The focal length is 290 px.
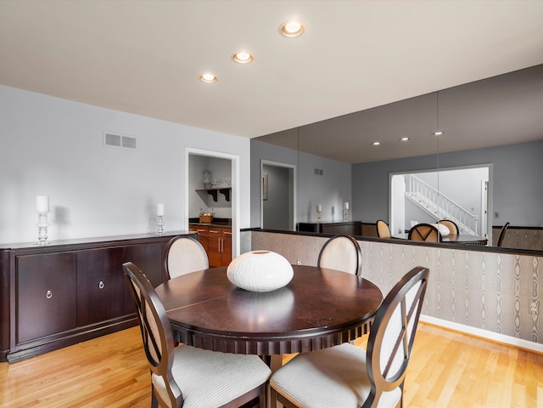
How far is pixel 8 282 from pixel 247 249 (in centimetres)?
306

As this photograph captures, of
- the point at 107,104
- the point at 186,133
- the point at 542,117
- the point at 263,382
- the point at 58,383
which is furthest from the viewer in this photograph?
the point at 186,133

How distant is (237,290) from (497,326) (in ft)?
8.13

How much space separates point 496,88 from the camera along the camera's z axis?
2.61 m

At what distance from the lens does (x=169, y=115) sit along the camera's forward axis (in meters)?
3.60

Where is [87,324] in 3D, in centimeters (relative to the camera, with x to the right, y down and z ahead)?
(-174, 114, 273)

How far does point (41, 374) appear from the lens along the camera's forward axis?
2168 millimetres

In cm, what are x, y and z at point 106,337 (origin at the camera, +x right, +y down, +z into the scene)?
(-161, 129, 281)

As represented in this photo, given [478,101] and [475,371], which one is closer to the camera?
[475,371]

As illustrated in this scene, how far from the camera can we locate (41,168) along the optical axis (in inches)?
113

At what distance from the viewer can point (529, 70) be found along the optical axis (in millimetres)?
2402

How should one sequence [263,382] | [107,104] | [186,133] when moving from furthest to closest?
[186,133]
[107,104]
[263,382]

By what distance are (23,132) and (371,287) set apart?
11.1 ft

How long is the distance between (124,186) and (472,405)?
12.2ft

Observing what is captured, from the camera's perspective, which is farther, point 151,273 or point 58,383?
point 151,273

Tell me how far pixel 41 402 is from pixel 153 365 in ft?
4.01

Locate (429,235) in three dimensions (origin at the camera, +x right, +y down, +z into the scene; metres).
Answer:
(1.66, 0.33, 3.03)

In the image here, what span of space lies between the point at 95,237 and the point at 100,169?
0.76 meters

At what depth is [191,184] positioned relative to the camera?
6445mm

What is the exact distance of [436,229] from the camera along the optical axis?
117 inches

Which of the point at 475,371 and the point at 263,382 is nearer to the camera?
the point at 263,382

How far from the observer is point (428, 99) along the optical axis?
2.96 metres

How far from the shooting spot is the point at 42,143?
9.43ft
